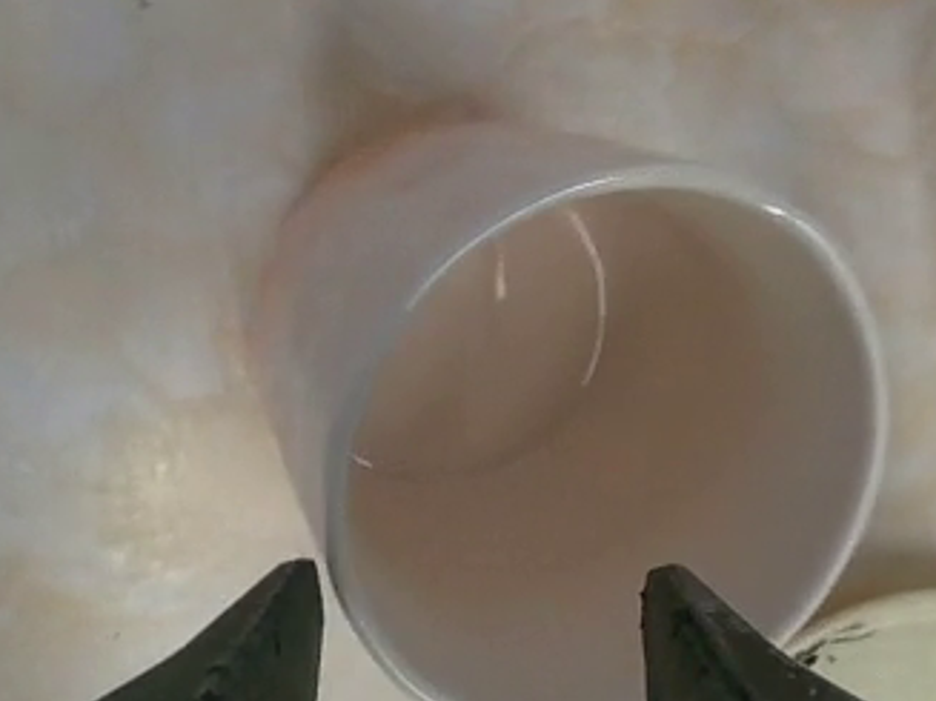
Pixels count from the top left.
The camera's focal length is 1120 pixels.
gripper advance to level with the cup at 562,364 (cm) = 9.3
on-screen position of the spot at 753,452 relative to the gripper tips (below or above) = above
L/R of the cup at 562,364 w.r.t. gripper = right
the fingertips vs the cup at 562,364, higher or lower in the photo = lower
